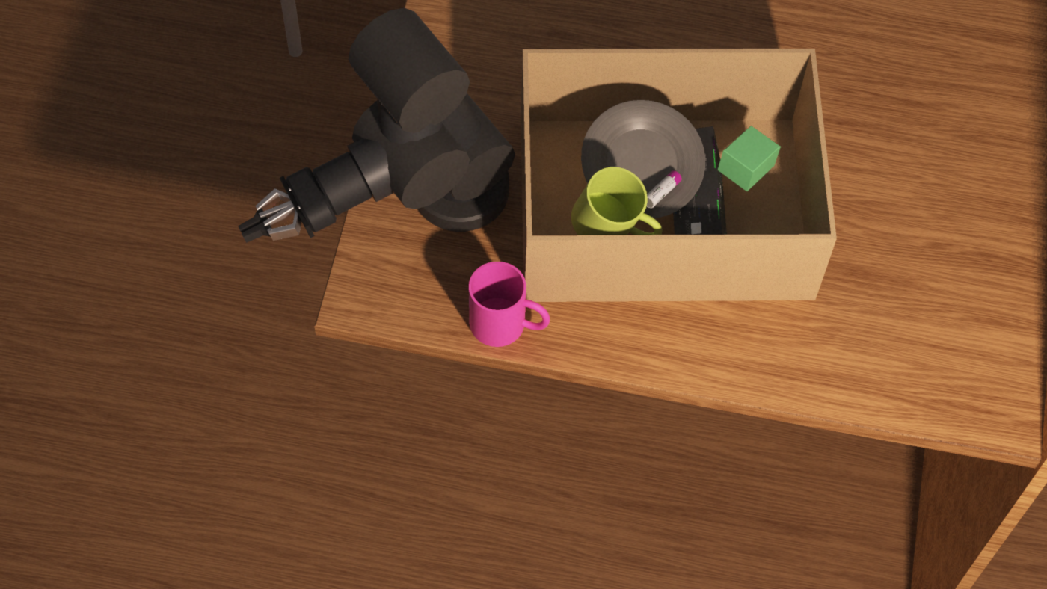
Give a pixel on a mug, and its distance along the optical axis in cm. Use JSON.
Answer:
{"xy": [612, 205], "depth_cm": 243.2}

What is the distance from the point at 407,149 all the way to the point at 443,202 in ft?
0.900

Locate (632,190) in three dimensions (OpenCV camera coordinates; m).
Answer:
(0.143, -0.136, 2.394)

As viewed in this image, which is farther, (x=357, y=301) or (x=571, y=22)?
(x=571, y=22)

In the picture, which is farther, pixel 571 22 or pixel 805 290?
pixel 571 22

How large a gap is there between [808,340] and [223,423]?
1298mm

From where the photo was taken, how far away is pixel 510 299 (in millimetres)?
2477

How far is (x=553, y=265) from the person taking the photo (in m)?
2.398

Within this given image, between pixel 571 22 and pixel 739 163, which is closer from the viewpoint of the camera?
pixel 739 163

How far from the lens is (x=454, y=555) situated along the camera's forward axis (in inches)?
127.46

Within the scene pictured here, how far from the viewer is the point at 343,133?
3.653m

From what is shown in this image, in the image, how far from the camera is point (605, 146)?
247.1 centimetres

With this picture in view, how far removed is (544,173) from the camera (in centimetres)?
258.2

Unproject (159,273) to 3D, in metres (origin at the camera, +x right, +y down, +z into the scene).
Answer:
(-0.699, -0.041, 3.494)

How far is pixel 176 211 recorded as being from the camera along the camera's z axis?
356.0 cm

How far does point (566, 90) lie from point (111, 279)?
1.287 m

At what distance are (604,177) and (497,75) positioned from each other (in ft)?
1.162

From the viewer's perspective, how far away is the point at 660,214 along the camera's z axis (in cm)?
244.1
